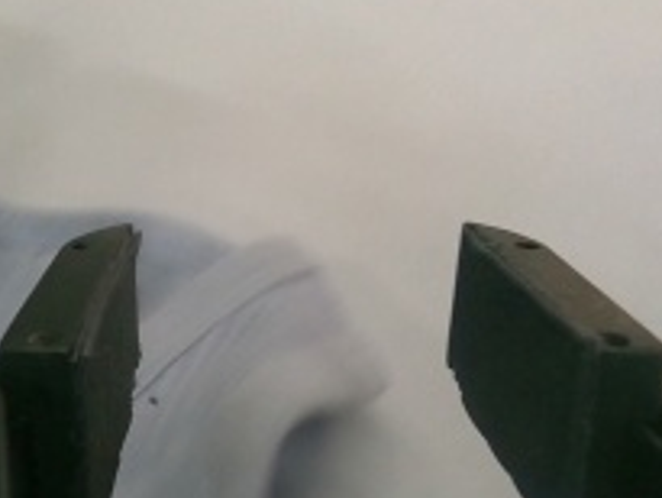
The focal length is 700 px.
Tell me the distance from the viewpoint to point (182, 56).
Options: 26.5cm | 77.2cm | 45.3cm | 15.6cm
26.5cm
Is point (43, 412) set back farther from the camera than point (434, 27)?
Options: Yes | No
No
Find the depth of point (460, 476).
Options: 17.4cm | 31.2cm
17.4cm
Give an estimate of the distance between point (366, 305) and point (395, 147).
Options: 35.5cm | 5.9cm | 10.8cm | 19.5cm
5.9cm
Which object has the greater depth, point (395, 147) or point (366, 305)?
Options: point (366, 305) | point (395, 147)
point (395, 147)
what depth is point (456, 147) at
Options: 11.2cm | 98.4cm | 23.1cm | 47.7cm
23.1cm
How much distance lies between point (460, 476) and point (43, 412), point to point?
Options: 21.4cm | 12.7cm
12.7cm
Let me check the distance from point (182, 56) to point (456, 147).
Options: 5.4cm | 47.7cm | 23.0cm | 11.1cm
11.1cm
